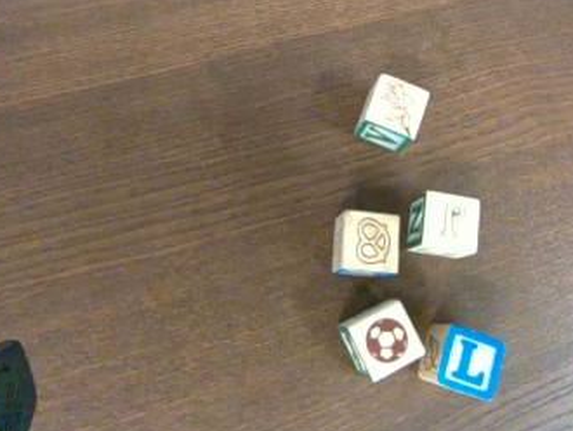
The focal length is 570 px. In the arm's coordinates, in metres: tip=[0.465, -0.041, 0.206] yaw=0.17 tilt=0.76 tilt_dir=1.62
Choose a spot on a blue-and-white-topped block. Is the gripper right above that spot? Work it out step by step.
Blue-and-white-topped block: at (462, 360)
Where the gripper would land: (262, 349)
Offset right in the picture: about 0.099 m
Offset up in the picture: about -0.005 m
Picture right, in the arm's axes = (cos(yaw), sin(yaw)) = (cos(0.17), sin(0.17)) = (0.986, 0.169)
Picture up, in the arm's axes = (-sin(yaw), cos(yaw)) = (-0.169, 0.986)
Move = offset right * picture right + offset up * picture up = 0.099 * (0.986, 0.169) + (-0.005) * (-0.169, 0.986) = (0.098, 0.012) m
New position = tip + move = (0.465, -0.041) + (0.098, 0.012) = (0.563, -0.029) m
Distance to move = sqrt(0.098^2 + 0.012^2) = 0.099 m
Lined up (within 0.02 m)? 0.099 >= 0.02, so no
